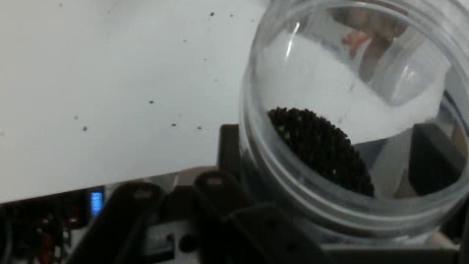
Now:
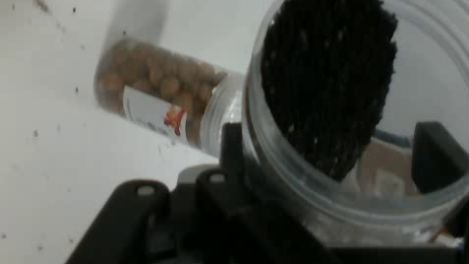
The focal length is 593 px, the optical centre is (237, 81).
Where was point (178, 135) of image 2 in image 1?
[352, 56]
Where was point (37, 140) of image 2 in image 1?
[211, 21]
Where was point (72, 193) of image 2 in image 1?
[218, 84]
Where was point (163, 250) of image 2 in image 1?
on the gripper
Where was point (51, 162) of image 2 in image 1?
[214, 47]
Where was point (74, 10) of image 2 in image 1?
out of view
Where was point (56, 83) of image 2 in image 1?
out of view
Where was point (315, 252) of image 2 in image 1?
on the gripper
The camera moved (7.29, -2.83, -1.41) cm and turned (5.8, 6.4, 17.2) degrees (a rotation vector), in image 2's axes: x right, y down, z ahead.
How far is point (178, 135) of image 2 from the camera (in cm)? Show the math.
Same point in image 1: (352, 56)
Lens distortion: small
With the camera's turn undone = (352, 56) rotated by (-5.8, -6.4, -17.2) degrees = (282, 93)
Shift in x = 282 - 178 = 104 px
Pixels from centre = 282 - 237 = 45 px
Depth = (focal length * move right - pixels from centre * move ahead) / shift = (593 * 7.29 - 45 * (-1.41)) / 104 = (4322.97 - (-63.45)) / 104 = 4386.42 / 104 = 42.2 cm
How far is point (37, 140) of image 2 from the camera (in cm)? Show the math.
Same point in image 1: (211, 21)
Lens distortion: small
With the camera's turn undone = (211, 21) rotated by (-5.8, -6.4, -17.2) degrees = (137, 100)
Shift in x = 137 - 37 = 100 px
Pixels from centre = 137 - 237 = -100 px
Depth = (focal length * move right - pixels from centre * move ahead) / shift = (593 * 7.29 - (-100) * (-1.41)) / 100 = (4322.97 - 141) / 100 = 4181.97 / 100 = 41.8 cm
